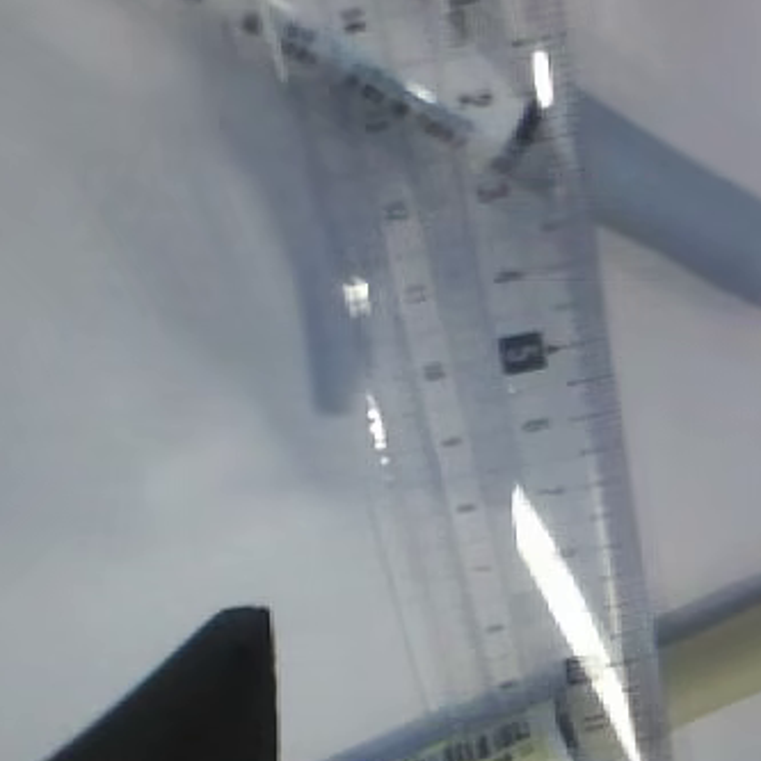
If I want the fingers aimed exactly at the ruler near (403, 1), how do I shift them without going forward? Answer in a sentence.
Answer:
Move 13 mm to the left and 69 mm up.
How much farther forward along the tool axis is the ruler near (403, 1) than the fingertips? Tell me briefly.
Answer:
Roughly 17 mm.
